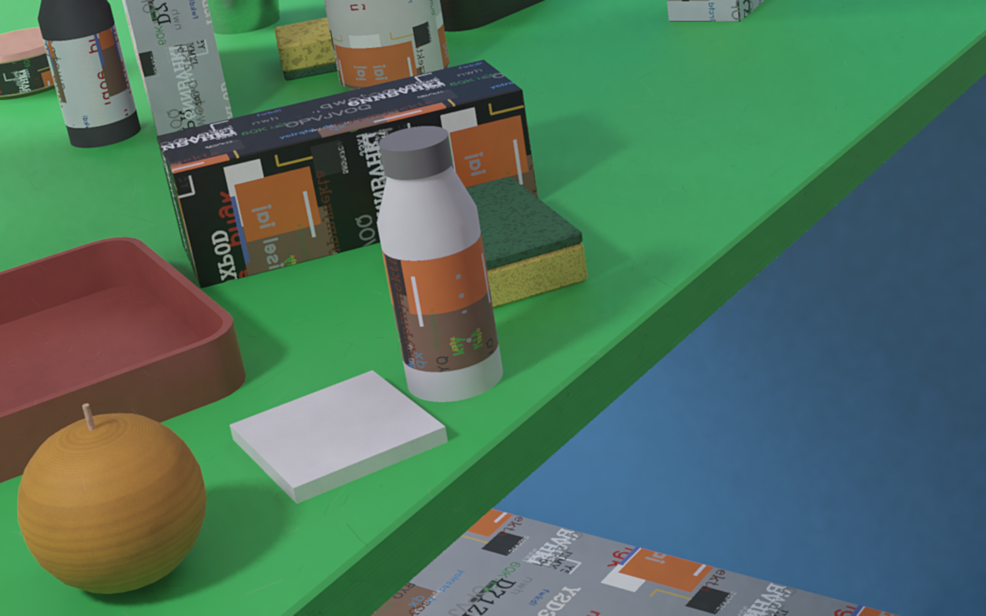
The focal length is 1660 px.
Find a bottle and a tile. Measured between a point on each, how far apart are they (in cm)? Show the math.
Bottle: at (436, 269), depth ≈ 71.0 cm
Tile: at (337, 435), depth ≈ 70.8 cm
Gap across the image ≈ 8.2 cm
Depth gap = 71.0 − 70.8 = 0.2 cm
Straight-line distance = √(gap across the image² + depth gap²) = √(8.2² + 0.2²) = 8.2 cm
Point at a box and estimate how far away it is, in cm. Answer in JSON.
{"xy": [330, 167], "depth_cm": 89.1}
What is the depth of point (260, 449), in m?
0.707
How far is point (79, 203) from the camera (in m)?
1.048
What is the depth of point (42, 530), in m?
0.606
